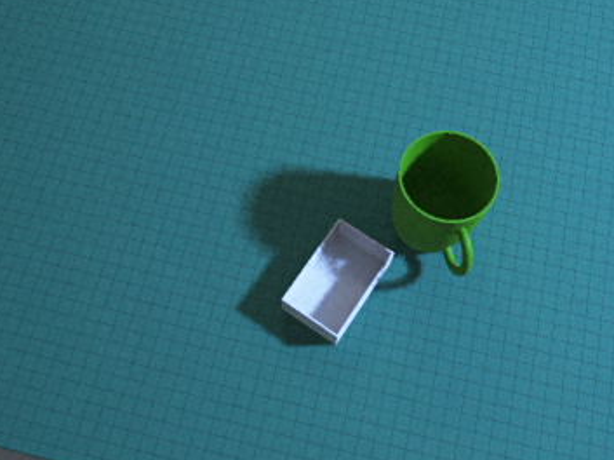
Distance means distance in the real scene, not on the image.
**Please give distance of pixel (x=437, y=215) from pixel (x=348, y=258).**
4.3 in

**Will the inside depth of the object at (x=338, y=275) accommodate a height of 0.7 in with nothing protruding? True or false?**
true

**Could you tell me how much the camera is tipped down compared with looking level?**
70 degrees

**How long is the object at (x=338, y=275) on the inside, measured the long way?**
4.1 in

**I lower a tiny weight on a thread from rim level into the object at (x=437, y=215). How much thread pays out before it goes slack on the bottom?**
4.4 in

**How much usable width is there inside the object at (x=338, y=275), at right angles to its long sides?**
2.5 in

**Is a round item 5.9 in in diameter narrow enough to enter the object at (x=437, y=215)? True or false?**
false

